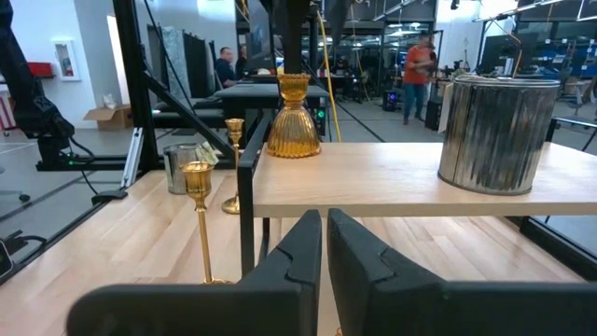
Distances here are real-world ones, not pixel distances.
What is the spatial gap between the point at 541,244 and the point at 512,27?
3.641m

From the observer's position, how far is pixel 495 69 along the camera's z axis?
3226 millimetres

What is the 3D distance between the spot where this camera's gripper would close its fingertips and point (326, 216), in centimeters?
13.2

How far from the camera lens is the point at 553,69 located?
10.354ft

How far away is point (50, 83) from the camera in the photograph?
298.2 centimetres

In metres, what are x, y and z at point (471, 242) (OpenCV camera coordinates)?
(0.262, 0.109, 0.451)

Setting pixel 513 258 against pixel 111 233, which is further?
pixel 111 233

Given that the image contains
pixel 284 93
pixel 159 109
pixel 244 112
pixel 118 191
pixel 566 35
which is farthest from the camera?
pixel 566 35

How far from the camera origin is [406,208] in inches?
9.30

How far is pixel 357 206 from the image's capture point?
235 mm

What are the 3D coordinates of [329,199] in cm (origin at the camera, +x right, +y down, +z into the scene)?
(2.7, 2.4, 24.4)

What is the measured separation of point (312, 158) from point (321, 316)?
173mm

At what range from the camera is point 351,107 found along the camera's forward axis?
3.715m

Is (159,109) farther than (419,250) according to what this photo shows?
Yes

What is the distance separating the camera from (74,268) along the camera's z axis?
1.281 ft

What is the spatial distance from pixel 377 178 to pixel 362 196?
0.158ft

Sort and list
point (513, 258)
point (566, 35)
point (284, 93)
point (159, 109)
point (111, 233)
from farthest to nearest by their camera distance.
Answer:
point (566, 35), point (159, 109), point (111, 233), point (513, 258), point (284, 93)

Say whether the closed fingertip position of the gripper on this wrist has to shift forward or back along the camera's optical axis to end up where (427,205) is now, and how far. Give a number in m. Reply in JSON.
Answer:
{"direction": "forward", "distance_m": 0.128}

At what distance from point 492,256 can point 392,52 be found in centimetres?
368.8

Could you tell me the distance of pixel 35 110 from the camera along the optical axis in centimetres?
60.7

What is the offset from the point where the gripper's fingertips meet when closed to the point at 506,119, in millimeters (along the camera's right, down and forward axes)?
(152, -57, 124)

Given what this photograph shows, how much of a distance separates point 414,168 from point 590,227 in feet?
1.118

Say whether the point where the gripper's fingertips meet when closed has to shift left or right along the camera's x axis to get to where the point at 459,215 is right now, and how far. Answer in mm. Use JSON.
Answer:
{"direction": "right", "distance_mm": 118}

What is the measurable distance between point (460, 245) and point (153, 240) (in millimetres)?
457

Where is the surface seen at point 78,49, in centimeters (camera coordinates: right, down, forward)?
(-213.1, -116.7, 293.6)

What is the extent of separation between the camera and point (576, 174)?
30.5 cm

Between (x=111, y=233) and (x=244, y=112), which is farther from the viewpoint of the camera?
(x=244, y=112)
